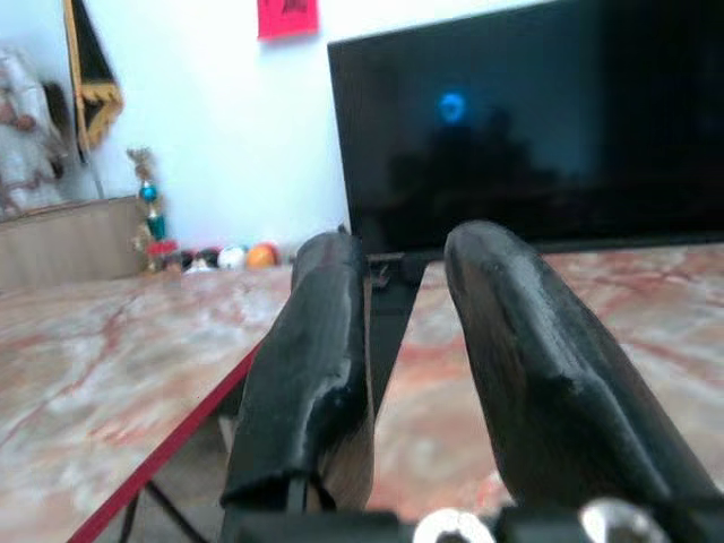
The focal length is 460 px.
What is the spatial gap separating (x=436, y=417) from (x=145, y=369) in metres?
0.349

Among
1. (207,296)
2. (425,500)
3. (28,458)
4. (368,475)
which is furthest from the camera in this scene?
(207,296)

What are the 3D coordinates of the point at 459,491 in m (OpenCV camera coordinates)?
(0.064, 0.147, 0.294)

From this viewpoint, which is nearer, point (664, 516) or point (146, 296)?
point (664, 516)

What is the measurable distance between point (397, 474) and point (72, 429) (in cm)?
31.0

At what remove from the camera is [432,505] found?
0.287m

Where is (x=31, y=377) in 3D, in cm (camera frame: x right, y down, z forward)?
(-40.5, 13.6, 55.2)

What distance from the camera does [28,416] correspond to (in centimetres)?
45.4

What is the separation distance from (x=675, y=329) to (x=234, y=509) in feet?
1.756

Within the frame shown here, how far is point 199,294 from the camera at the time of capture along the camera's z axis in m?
0.807

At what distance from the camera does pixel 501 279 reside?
0.072 meters

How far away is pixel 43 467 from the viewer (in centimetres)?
36.7

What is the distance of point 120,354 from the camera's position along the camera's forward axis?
58.2cm

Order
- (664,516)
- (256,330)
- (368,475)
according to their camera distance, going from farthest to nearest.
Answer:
(256,330) > (368,475) > (664,516)

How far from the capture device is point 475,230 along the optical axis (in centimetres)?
9.1

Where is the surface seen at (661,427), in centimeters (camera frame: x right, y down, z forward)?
(4.2, 2.2, 6.3)

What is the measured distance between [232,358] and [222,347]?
0.133 ft

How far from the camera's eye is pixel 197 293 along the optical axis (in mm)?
818

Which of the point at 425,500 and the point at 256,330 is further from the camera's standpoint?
the point at 256,330

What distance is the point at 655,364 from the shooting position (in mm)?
410

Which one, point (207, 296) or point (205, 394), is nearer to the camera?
point (205, 394)

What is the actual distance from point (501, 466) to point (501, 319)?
0.034 m

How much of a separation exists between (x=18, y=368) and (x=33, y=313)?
1.070 feet
